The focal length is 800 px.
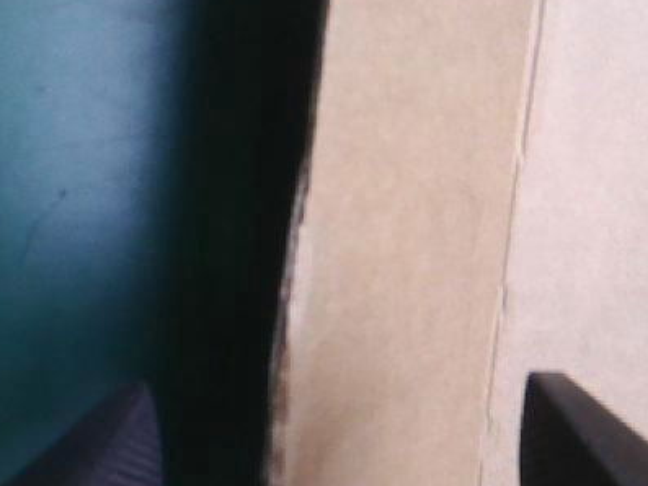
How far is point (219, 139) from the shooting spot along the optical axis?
0.176 m

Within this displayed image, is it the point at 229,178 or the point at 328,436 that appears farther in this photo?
the point at 229,178

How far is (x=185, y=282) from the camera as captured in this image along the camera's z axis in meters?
0.177

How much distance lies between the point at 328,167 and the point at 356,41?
0.021m

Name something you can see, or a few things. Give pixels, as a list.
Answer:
- cover (408, 217)

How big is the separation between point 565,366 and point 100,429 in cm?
16.1

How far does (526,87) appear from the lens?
0.681ft

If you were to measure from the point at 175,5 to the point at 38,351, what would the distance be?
7.7 cm

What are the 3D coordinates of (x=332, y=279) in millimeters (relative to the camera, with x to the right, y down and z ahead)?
(1, 6, 134)

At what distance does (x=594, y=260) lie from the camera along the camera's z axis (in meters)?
0.229

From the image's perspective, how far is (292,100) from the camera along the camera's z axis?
182mm

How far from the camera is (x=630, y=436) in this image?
97 mm

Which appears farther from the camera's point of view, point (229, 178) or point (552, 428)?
point (229, 178)

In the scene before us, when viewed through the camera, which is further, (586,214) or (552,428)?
(586,214)

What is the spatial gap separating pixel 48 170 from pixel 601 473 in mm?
120

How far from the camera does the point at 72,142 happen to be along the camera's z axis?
0.539 ft

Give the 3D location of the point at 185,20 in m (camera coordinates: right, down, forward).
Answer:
(-0.029, -0.047, 0.170)

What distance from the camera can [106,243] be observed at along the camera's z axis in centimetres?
17.0
